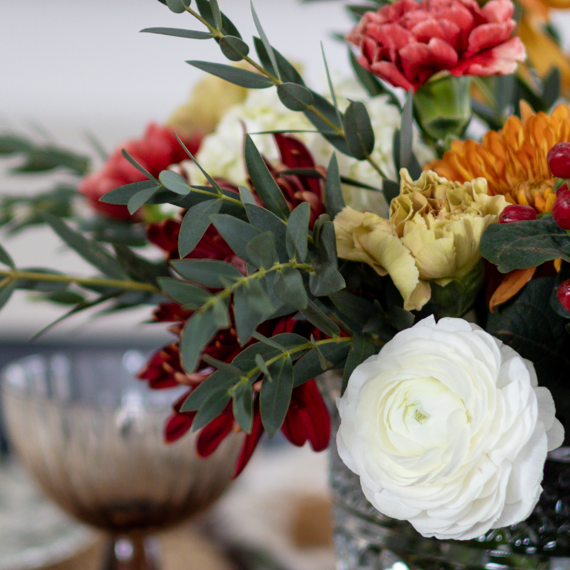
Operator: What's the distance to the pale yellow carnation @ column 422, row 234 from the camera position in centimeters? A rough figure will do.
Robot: About 56 centimetres from the camera.
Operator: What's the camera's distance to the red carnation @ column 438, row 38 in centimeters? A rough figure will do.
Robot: Roughly 59 centimetres from the viewpoint.
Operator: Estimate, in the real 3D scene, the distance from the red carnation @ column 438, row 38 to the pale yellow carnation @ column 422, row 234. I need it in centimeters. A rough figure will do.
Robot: The distance is about 7 centimetres.
